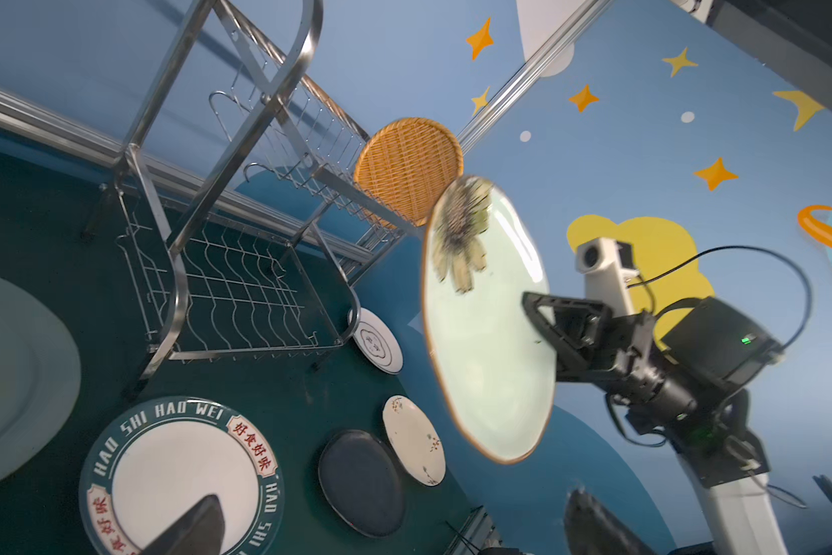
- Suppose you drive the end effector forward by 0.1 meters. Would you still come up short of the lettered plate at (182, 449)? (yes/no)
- yes
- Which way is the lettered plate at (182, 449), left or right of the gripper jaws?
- left
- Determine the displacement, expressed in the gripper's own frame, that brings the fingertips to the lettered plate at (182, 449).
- 0.231 meters to the left, 0.203 meters down, 0.214 meters forward
